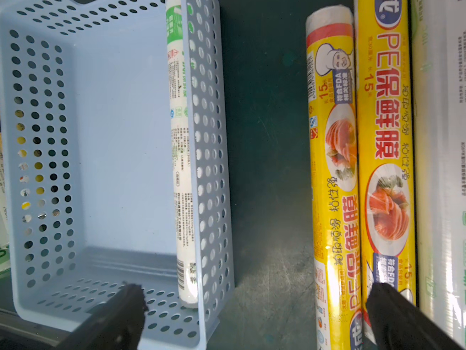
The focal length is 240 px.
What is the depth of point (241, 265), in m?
0.273
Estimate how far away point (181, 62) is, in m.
0.231
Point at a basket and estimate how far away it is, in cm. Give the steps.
Position in the image: (80, 25)
Opposite edges: (5, 166), (227, 154)
Span in pixels = √((227 - 5)² + (166 - 154)²) = 222 px
Real span ≈ 25.7 cm
Distance from the camera = focal length × real span / span in pixels = 240 × 25.7 / 222 = 27.8 cm
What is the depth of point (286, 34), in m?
0.250
